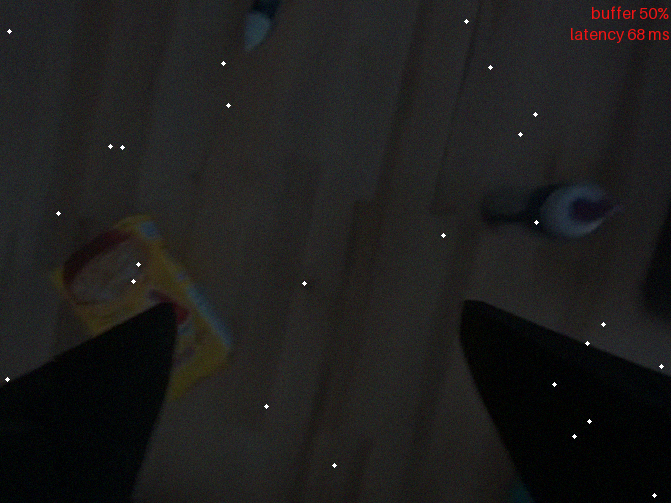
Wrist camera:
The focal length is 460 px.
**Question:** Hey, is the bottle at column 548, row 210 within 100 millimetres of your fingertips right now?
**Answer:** no

